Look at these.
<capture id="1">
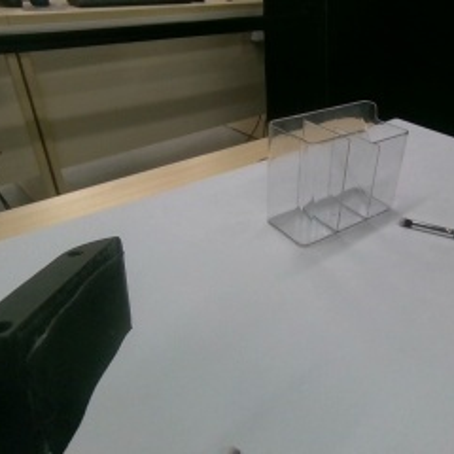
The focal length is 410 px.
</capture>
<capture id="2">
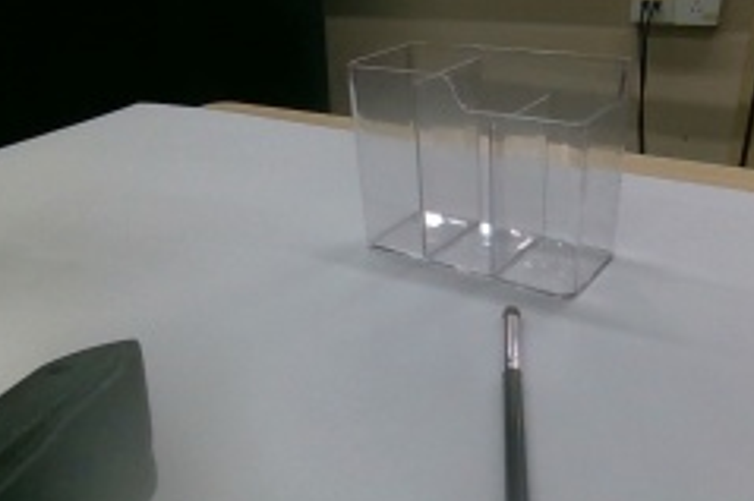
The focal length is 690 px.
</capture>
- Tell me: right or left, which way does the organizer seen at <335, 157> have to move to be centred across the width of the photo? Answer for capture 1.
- Left.
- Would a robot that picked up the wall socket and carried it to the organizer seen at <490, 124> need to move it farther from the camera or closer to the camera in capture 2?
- Closer.
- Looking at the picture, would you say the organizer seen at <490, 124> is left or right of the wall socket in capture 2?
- Left.
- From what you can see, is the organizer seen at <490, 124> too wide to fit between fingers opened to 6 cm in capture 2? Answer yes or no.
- Yes.
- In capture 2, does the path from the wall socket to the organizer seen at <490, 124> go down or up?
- Down.
